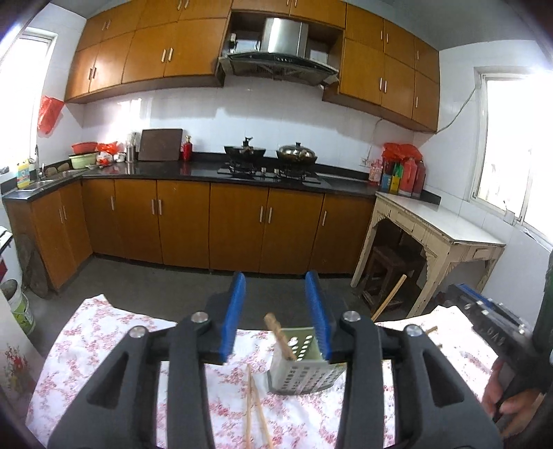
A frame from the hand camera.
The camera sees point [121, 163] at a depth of 1.5 m.
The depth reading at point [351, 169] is 1.9 m.
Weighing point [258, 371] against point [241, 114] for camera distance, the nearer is point [258, 371].
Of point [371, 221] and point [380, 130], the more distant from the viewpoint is point [380, 130].
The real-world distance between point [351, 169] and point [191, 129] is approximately 1.5 m.
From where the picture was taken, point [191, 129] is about 1.6 m away.
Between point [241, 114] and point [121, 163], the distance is 1.2 m.
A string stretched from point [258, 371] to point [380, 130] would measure 2.2 m.
